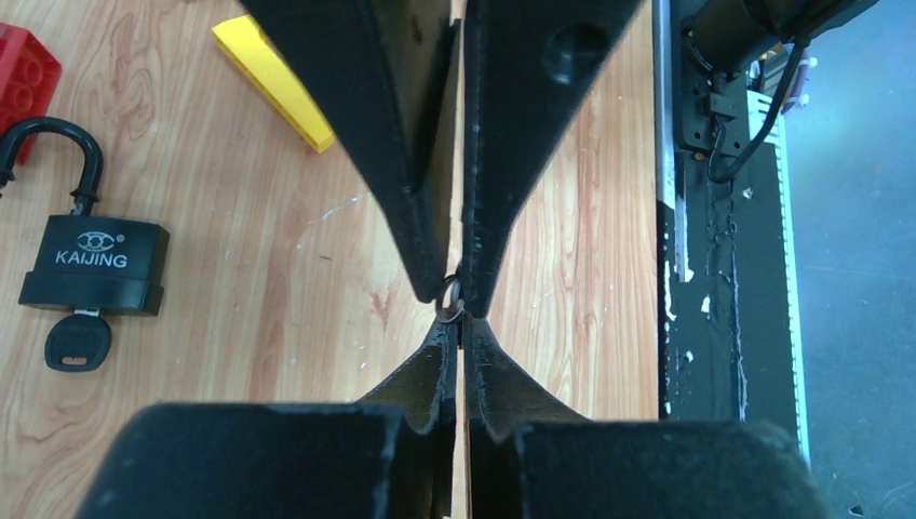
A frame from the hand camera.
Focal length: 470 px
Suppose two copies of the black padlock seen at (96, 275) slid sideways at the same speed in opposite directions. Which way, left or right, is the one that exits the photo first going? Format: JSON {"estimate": "left"}
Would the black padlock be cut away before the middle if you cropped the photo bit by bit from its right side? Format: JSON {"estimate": "no"}
